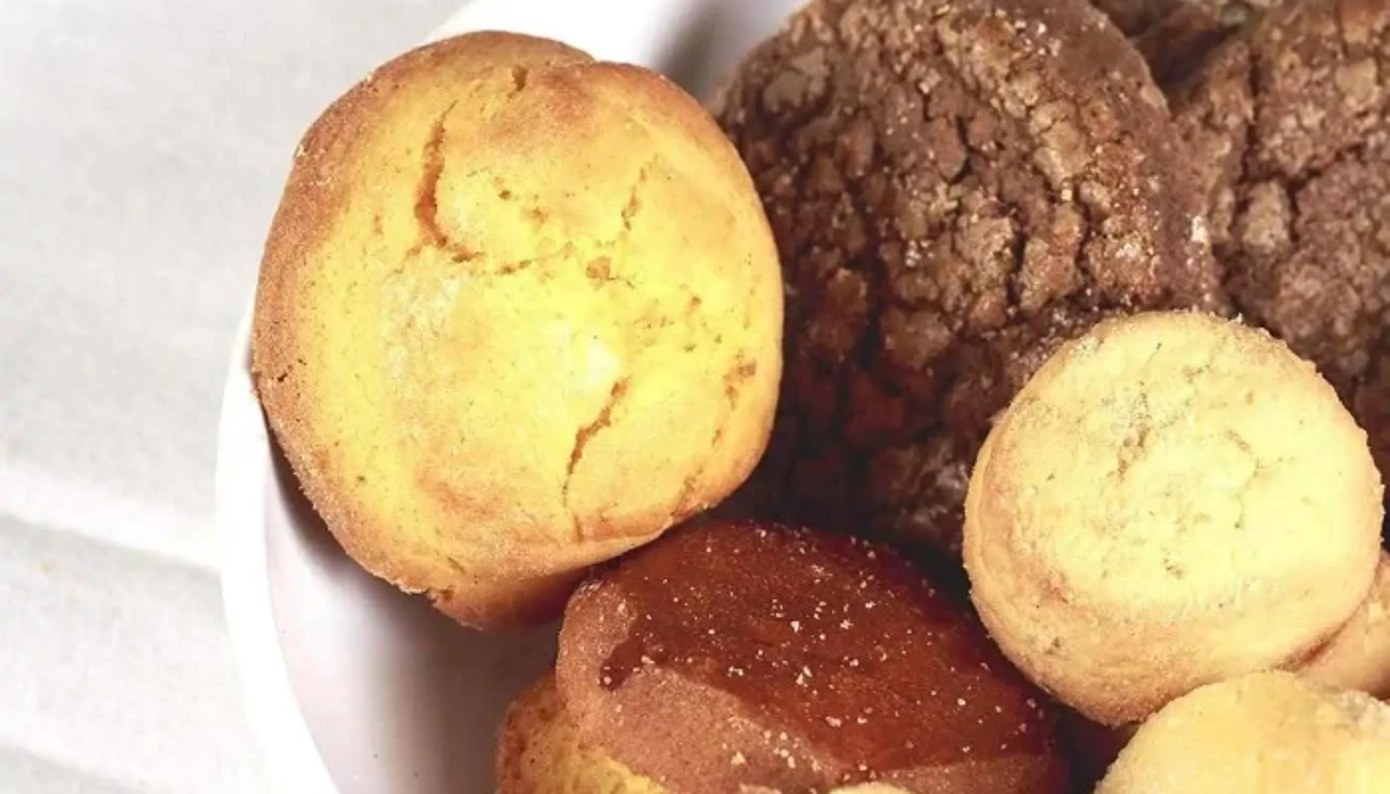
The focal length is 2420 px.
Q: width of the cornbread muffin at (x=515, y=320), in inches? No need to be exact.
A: 3 in.
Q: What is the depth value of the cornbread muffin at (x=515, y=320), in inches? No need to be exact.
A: 12 in.
